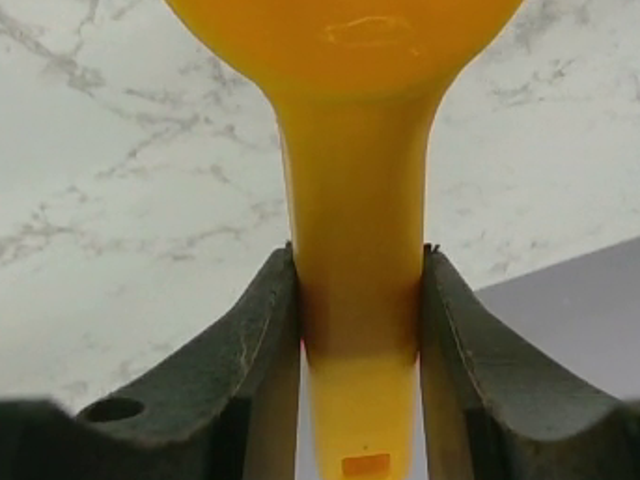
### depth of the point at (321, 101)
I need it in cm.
9.8

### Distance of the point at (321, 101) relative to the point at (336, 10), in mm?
13

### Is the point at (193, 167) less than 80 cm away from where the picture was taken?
yes

